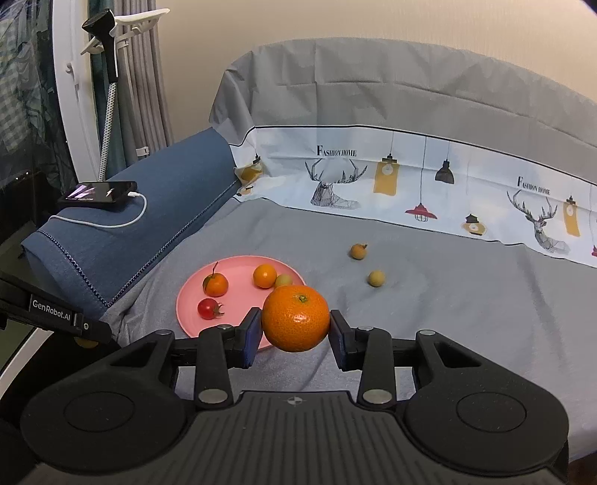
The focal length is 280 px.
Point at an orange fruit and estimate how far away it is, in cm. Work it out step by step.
Pixel: (295, 313)
Edge pixels: (261, 318), (329, 318)
Size in pixels = 329 - 261 = 68 px
Physical size: about 3.2 cm
Distance from the camera = focal length * physical size / size in pixels = 280 * 3.2 / 68 = 13.2 cm
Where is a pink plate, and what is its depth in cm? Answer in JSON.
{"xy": [243, 295], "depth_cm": 43.5}
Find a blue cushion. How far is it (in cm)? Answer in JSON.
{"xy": [185, 181], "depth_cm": 54.8}
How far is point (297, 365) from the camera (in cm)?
33.4
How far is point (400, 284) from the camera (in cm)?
45.1
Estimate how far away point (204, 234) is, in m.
0.55
